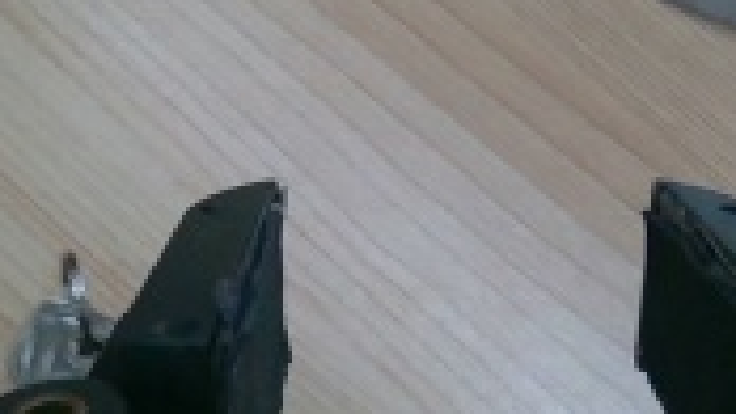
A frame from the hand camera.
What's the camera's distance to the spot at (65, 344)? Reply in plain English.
Roughly 194 mm from the viewpoint.

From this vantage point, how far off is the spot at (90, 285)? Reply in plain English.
Maybe 199 mm.

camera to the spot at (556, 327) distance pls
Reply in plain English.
About 195 mm from the camera.

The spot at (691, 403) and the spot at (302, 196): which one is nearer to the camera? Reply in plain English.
The spot at (691, 403).

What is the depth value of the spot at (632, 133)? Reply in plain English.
Somewhere near 212 mm.

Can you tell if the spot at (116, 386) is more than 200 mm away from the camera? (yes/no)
No.

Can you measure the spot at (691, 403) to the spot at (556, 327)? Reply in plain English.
That's roughly 107 mm.

